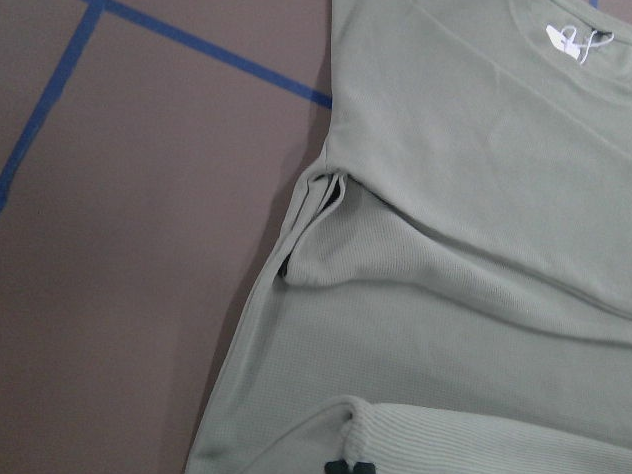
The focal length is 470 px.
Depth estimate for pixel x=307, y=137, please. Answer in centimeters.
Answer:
34.4 cm
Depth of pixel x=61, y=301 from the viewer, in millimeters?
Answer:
272 mm
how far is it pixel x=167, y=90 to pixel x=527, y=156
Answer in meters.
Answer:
0.295 m
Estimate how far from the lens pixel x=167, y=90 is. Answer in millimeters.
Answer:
326 mm
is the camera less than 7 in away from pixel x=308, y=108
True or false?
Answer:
false
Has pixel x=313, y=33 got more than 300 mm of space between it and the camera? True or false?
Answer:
true
